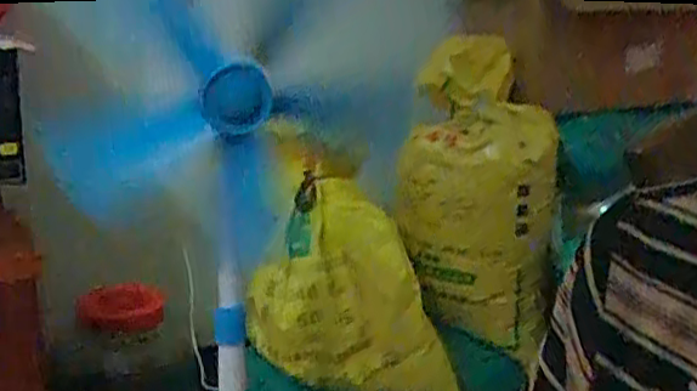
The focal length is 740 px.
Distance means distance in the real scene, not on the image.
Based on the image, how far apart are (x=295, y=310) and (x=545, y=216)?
21.67 inches

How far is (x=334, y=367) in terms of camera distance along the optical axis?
1429mm

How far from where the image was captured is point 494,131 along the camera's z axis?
148.0 cm

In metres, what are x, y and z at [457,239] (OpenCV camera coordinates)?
(0.221, 0.090, 1.503)

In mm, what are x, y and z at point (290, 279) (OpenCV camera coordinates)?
(-109, 159, 1394)

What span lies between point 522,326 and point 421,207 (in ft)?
1.131

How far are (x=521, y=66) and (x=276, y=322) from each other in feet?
2.473

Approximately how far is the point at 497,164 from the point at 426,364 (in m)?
0.430

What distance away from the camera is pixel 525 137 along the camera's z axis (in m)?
1.524

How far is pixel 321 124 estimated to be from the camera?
4.290 feet

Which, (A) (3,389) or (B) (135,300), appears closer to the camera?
(A) (3,389)

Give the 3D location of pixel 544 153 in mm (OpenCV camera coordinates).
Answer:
(408, -87, 1534)

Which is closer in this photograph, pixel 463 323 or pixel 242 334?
pixel 242 334

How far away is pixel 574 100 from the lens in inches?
63.29

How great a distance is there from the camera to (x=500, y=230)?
1.545m

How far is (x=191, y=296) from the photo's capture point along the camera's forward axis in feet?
5.023

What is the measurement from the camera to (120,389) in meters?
1.405

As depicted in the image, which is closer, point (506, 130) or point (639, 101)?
point (506, 130)

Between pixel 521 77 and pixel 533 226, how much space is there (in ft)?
1.057

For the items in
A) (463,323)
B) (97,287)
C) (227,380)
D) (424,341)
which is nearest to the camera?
(227,380)

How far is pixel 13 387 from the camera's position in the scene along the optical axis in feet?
3.969

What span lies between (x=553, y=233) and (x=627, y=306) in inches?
51.87

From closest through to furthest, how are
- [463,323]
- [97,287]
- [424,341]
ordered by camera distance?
[97,287] < [424,341] < [463,323]
